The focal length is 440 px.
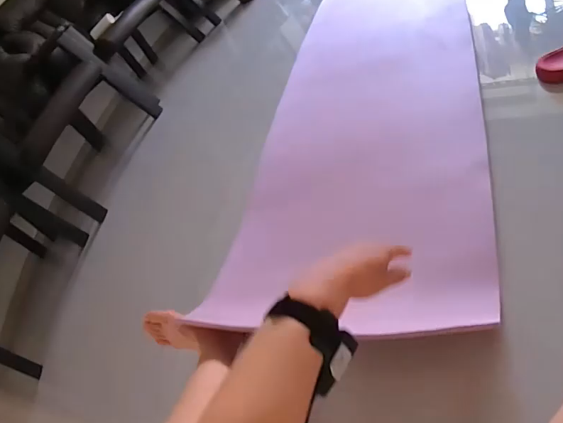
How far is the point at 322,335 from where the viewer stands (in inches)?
14.21

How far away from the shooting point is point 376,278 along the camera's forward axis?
43.0 centimetres

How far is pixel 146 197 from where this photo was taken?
66.68 inches

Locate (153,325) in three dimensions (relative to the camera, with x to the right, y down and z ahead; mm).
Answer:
(-283, 225, 886)

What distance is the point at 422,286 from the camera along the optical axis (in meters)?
0.621

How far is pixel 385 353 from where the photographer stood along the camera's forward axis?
1.971ft

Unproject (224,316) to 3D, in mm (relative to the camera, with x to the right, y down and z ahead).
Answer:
(-105, 180, 761)

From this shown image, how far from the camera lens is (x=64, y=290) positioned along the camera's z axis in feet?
5.482

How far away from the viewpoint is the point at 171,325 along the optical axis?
860mm

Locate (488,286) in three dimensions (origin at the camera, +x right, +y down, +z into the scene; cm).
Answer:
(31.4, 10.8, 60.2)

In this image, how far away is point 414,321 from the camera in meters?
0.599

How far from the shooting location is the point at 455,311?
58.5 cm
